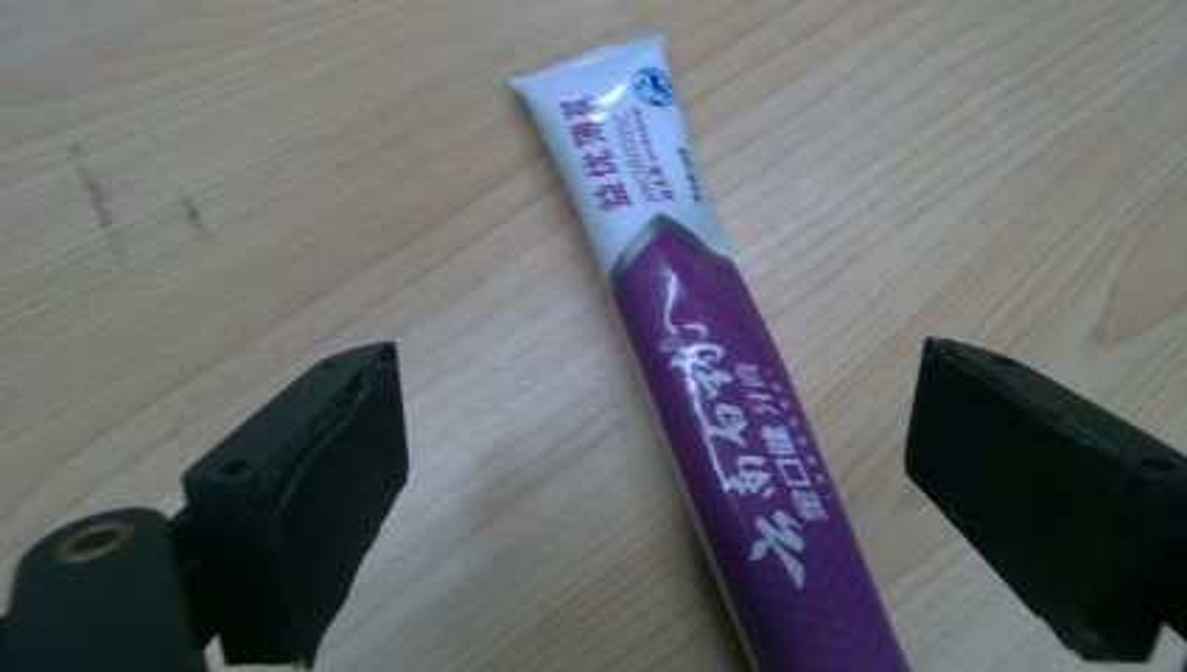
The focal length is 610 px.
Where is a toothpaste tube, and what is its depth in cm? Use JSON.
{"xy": [793, 575], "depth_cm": 12.1}
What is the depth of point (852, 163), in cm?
17.6
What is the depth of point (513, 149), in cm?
17.5
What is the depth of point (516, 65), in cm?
18.3
